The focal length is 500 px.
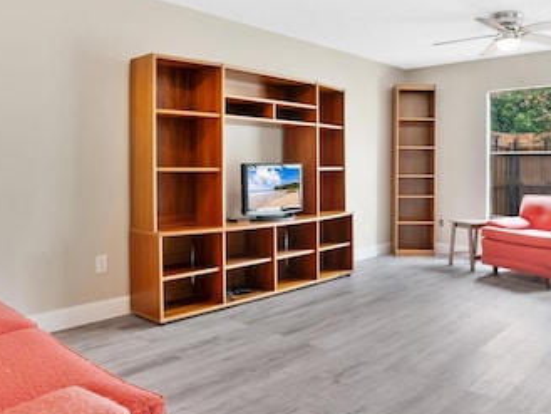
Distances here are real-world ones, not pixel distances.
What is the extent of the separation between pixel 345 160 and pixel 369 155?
520mm

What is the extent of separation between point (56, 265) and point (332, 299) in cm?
203

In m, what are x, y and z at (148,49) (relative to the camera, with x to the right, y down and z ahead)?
(-0.94, -1.20, 3.90)

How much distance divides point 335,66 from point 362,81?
50 centimetres

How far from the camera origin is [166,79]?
4.00m

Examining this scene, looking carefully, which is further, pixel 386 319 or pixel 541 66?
pixel 541 66

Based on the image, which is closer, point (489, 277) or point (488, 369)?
point (488, 369)

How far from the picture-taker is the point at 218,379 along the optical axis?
268cm

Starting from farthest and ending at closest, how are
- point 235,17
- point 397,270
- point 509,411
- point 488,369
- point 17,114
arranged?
point 397,270 → point 235,17 → point 17,114 → point 488,369 → point 509,411

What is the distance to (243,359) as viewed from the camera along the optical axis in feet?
9.63

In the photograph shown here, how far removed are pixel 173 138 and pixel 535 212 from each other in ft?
11.8

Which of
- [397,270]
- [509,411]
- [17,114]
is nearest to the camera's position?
[509,411]

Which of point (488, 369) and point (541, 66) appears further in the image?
point (541, 66)

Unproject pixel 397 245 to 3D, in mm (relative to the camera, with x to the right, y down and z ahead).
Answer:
(1545, 472, 6177)

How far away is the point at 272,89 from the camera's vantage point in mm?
4761

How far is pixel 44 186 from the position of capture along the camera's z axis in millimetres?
3474

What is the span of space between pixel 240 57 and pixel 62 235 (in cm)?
210

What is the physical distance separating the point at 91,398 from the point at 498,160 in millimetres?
5613

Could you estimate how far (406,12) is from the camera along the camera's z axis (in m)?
3.99

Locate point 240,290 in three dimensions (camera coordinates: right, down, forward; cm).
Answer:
(-27, 69, 435)

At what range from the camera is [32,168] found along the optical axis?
3.42 m

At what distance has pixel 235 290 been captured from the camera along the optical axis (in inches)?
171

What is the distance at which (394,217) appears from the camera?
20.2 ft
